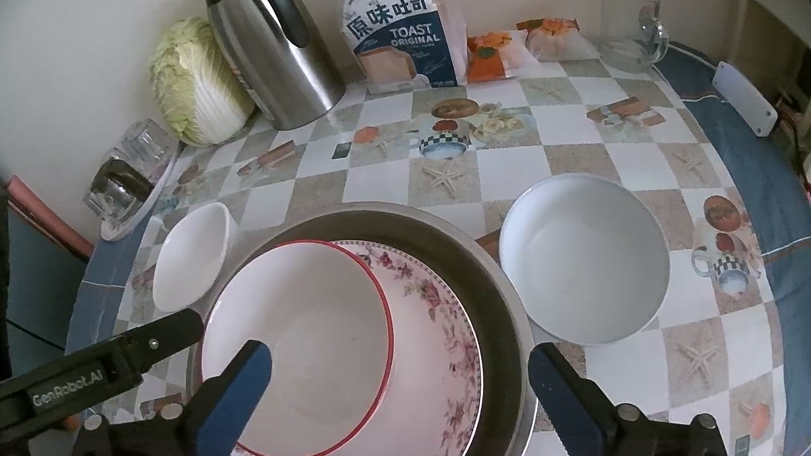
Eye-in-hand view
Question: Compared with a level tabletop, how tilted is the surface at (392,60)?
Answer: Approx. 90°.

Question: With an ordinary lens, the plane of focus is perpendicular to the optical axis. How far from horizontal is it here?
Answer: Approx. 36°.

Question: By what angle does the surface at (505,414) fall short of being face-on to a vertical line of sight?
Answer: Approx. 10°.

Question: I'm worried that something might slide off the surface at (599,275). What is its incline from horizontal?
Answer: Approx. 12°.

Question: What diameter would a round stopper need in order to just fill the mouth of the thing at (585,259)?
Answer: Approx. 103 millimeters.

